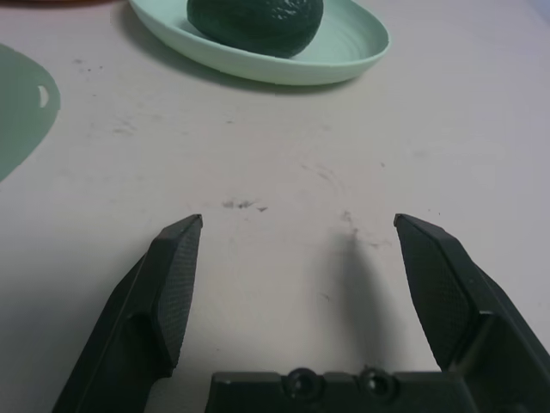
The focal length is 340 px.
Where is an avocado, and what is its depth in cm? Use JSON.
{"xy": [256, 23], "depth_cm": 19.3}
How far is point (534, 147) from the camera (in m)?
0.231
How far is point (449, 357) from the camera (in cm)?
8.7
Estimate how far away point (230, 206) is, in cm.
14.4
